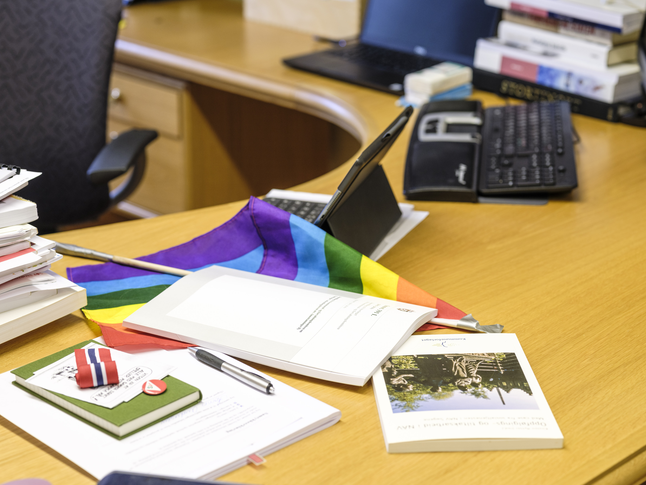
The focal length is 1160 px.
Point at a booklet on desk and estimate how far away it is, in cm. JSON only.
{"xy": [174, 436], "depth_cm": 105.3}
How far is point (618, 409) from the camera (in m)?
1.099
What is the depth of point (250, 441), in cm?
105.1
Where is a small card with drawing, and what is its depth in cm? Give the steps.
Location: (101, 394)
Endpoints: (28, 381), (171, 369)
Span in pixels = √((171 - 28)² + (381 - 369)²) = 144 px
Real span ≈ 13.8 cm
Distance from the camera = focal length · real span / span in pixels = 1160 · 13.8 / 144 = 111.2 cm
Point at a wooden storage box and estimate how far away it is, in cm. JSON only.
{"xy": [300, 9], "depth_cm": 253.7}
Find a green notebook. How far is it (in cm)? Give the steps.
Location: (119, 413)
Endpoints: (13, 383), (198, 401)
Span in pixels = √((198 - 13)² + (401 - 383)²) = 186 px
Real span ≈ 17.1 cm
Distance from the camera = focal length · real span / span in pixels = 1160 · 17.1 / 186 = 106.6 cm
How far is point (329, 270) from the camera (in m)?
1.312
